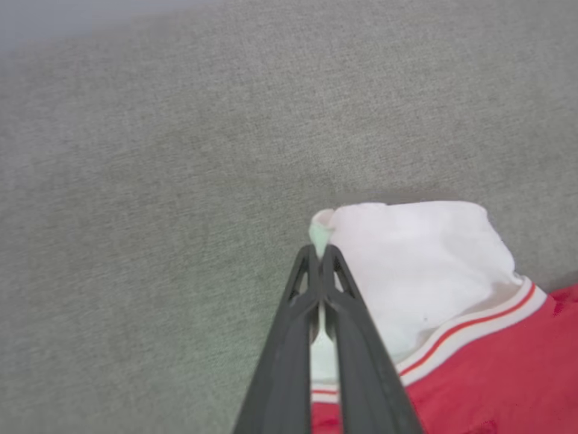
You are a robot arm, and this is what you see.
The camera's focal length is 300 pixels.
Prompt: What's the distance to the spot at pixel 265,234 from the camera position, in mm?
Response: 171 mm.

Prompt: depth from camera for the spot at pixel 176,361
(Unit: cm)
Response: 16.9 cm.

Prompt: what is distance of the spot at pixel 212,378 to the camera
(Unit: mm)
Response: 168 mm.

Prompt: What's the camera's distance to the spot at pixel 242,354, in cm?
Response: 16.9 cm.

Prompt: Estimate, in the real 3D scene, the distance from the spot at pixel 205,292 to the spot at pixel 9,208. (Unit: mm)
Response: 118 mm.

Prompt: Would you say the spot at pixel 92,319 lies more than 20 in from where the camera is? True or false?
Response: False.

